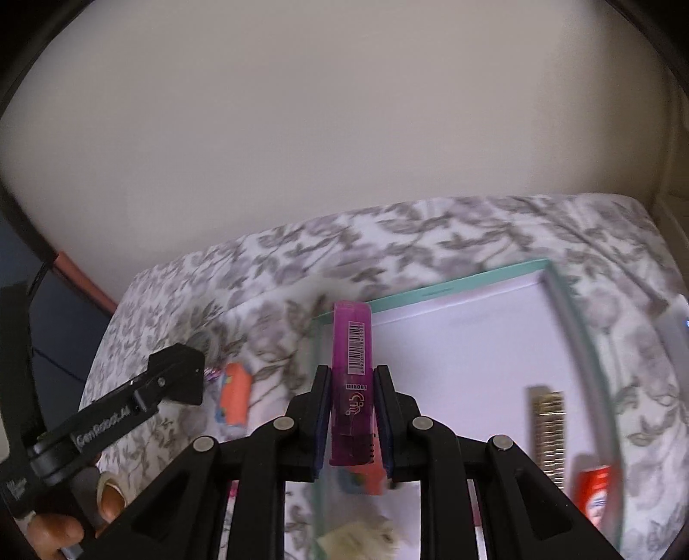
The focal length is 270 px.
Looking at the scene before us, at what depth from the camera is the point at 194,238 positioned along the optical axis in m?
0.504

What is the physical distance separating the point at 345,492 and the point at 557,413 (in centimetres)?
17.3

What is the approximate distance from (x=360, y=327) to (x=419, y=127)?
27.1 centimetres

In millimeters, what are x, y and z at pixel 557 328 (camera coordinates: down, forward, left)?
(22, 179, -182)

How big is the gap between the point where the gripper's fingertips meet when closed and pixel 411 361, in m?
0.103

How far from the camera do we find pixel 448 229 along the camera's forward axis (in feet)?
0.943

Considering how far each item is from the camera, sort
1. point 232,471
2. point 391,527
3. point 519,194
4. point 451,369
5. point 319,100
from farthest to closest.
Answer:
point 519,194 > point 319,100 > point 451,369 > point 391,527 > point 232,471

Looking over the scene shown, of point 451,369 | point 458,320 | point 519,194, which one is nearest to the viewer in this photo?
point 451,369

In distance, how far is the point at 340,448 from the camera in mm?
104

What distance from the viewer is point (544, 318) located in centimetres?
18.9

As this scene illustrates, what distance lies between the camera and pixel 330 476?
0.601 feet

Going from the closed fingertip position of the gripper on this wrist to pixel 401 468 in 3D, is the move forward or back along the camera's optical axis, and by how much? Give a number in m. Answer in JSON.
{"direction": "back", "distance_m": 0.064}

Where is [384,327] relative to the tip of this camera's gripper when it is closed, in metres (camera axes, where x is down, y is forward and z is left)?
(-0.014, 0.116, -0.031)

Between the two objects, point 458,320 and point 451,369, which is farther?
point 458,320

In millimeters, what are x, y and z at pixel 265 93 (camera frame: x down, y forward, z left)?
(-274, 253, 110)

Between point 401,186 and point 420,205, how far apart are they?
0.037 m

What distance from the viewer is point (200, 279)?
17.25 inches

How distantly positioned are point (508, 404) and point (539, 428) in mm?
34

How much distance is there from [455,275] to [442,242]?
0.050 m

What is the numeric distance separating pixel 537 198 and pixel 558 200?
0.033m

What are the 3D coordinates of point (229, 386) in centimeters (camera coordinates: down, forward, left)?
(8.9, 25.3, 12.8)

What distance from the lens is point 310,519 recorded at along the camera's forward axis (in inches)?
6.61

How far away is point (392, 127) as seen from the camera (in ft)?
0.885

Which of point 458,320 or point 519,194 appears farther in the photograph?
point 519,194

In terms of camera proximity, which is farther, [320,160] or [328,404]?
[320,160]

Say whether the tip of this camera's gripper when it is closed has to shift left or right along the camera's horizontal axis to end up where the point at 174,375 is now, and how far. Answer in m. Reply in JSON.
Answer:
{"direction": "left", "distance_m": 0.112}

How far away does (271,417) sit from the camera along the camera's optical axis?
0.237 metres
